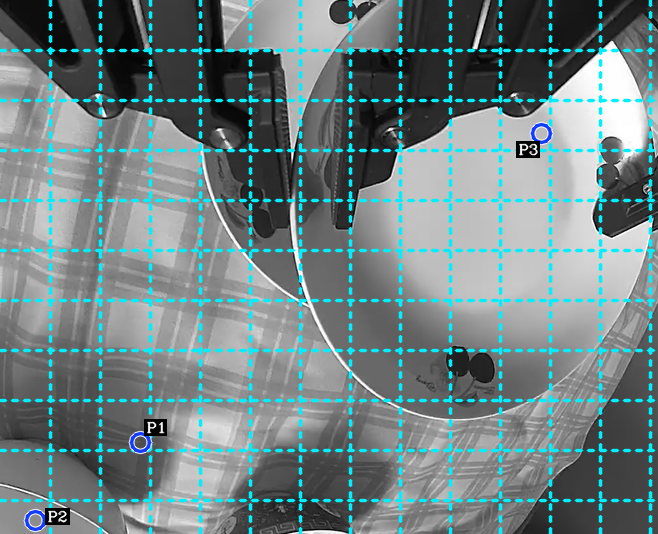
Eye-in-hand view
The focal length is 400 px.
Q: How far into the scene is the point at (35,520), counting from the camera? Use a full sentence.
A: The distance between the lens and the point at (35,520) is 190 mm.
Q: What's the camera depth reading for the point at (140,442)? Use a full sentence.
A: The depth of the point at (140,442) is 210 mm.
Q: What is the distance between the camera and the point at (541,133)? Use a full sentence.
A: The point at (541,133) is at a depth of 166 mm.
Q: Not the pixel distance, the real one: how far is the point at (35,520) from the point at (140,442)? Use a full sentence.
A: The vector from the point at (35,520) to the point at (140,442) has a length of 124 mm.
